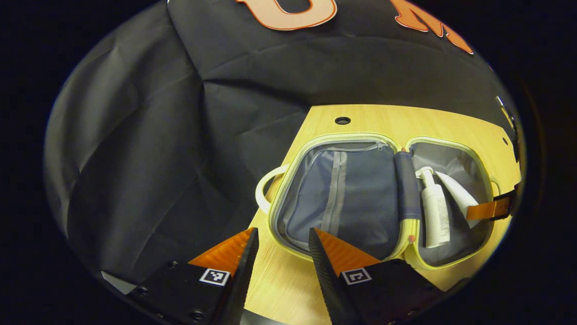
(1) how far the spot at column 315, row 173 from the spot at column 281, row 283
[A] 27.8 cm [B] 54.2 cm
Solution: [A]
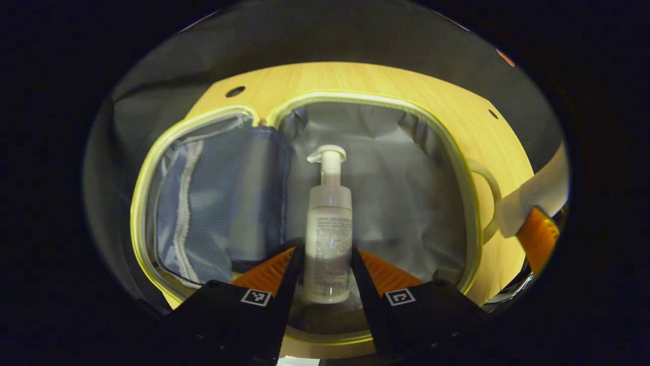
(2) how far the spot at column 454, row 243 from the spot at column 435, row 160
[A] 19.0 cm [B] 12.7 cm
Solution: [B]
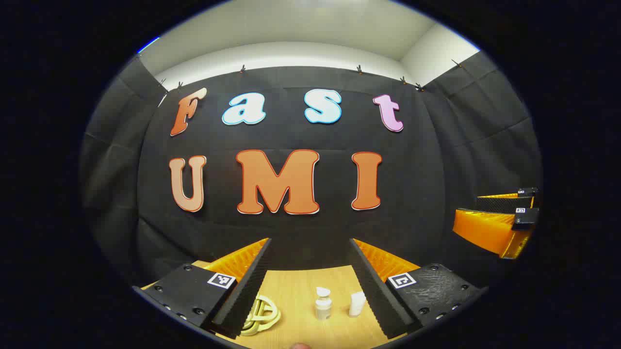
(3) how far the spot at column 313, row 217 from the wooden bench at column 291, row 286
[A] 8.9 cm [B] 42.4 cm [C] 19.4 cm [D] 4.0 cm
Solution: [B]
